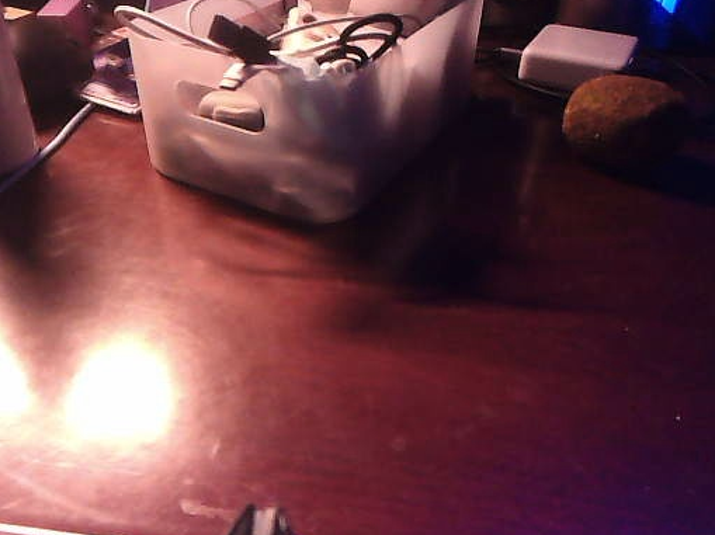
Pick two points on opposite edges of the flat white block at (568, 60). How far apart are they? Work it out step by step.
Actual size ≈ 7.6 cm
Edges: (521, 53), (624, 69)
Apparent size = √((624 - 521)² + (69 - 53)²) = 104 px
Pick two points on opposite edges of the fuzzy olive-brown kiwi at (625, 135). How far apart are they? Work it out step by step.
Actual size ≈ 5.8 cm
Edges: (625, 75), (625, 170)
Apparent size = 170 - 75 = 95 px
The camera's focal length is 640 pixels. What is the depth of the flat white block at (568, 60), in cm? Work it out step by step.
Depth = focal length × actual size / apparent size = 640 × 7.6 / 104 = 46.8 cm
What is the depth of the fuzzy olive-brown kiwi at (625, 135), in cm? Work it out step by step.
Depth = focal length × actual size / apparent size = 640 × 5.8 / 95 = 39.1 cm
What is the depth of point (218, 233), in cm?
34.7
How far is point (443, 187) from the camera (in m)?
0.388
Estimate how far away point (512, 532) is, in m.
0.212
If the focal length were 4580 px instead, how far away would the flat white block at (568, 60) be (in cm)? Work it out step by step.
Depth = focal length × actual size / apparent size = 4580 × 7.6 / 104 = 334.7 cm
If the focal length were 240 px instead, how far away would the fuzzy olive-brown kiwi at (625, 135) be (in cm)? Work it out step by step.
Depth = focal length × actual size / apparent size = 240 × 5.8 / 95 = 14.7 cm
